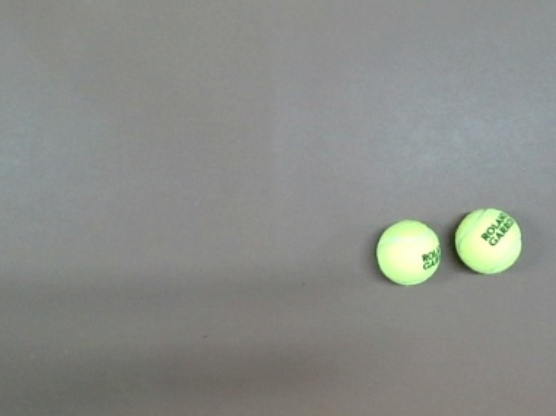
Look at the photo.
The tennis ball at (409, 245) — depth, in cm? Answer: The depth is 57.6 centimeters.
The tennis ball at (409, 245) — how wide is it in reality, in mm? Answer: Just about 65 millimeters.
